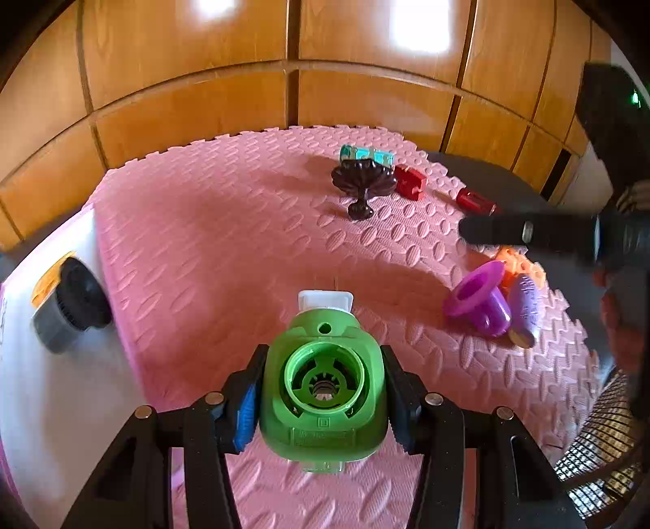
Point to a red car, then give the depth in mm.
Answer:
[475,202], 255 mm

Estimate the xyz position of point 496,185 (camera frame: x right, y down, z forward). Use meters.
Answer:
(0.375, -0.213, 0.415)

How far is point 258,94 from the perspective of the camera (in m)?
0.336

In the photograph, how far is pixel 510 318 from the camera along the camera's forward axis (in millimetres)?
143

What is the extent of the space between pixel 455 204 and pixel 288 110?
0.338 metres

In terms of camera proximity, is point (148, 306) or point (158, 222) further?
point (158, 222)

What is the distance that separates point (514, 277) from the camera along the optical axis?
17.7 cm

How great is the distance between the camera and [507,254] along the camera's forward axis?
194 mm

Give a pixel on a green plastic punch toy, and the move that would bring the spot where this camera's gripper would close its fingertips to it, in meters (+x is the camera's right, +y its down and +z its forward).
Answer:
(323,390), offset (0.000, 0.007, -0.039)

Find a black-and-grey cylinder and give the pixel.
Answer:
[68,309]

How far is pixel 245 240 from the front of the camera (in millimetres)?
206

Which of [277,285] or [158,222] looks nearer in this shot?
[277,285]

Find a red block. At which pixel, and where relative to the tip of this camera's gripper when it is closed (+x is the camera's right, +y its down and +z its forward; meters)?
(410, 181), offset (0.100, -0.151, 0.124)

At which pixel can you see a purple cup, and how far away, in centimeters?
(480, 303), 14.5 centimeters

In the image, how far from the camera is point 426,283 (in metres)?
0.193

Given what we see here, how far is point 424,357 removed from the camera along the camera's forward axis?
5.98 inches

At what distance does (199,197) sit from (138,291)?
0.131 metres

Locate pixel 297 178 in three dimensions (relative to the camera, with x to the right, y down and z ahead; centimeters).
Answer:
(-3.1, -12.4, 27.6)

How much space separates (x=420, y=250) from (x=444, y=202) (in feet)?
0.371

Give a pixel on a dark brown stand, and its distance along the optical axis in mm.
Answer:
[362,185], 220 mm

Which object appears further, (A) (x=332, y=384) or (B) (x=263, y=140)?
(B) (x=263, y=140)

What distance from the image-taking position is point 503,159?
58.7cm

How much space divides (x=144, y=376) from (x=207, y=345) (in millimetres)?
52
